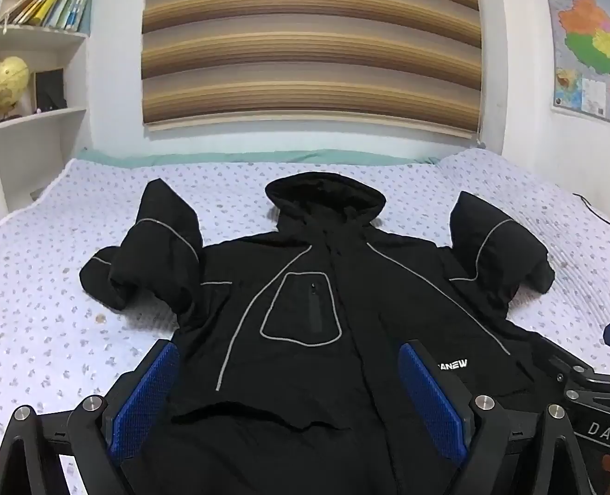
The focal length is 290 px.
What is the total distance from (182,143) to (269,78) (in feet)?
1.379

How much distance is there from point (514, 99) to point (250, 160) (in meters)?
1.065

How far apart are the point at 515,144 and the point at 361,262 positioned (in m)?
0.906

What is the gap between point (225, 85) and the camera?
0.888 metres

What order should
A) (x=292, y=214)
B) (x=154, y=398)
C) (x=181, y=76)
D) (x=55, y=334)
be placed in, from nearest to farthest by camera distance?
(x=154, y=398) < (x=55, y=334) < (x=292, y=214) < (x=181, y=76)

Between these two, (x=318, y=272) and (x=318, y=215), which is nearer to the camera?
(x=318, y=272)

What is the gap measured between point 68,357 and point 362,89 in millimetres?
1123

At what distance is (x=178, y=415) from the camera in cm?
23.7

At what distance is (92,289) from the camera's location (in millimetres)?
405

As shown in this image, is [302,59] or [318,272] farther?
[302,59]

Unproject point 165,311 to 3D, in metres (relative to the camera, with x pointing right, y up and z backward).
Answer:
(-0.227, -0.103, -0.423)

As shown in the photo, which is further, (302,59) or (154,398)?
(302,59)

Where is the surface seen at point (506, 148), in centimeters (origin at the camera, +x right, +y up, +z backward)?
(78.1, 39.0, -86.3)

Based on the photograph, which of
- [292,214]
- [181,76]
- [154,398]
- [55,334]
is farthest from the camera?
[181,76]

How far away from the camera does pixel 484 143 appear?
98.9cm

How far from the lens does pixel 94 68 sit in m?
0.797

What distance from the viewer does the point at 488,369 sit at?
288 mm

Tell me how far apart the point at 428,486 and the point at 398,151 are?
3.555ft

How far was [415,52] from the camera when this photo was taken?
0.840 metres

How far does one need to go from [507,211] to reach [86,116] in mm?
1646

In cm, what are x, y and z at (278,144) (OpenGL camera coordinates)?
(-9.6, 39.0, -103.3)

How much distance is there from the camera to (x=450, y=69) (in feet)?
2.827

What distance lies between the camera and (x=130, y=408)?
0.061 m
